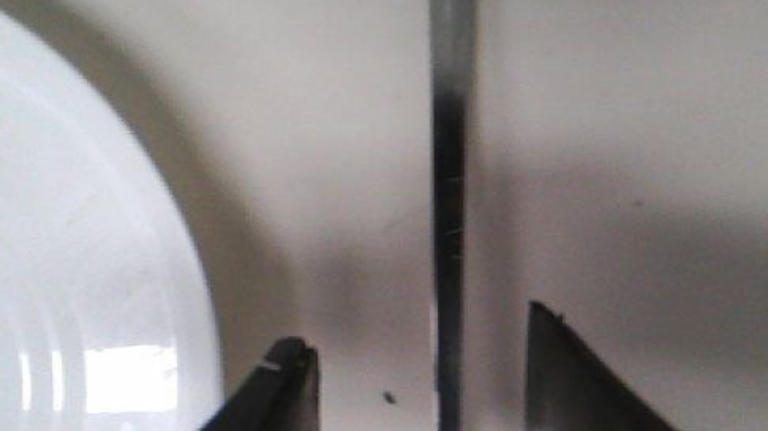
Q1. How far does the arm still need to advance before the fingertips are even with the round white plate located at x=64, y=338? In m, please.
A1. 0.046 metres.

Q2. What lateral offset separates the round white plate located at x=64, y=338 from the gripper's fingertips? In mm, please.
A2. Left 78 millimetres.

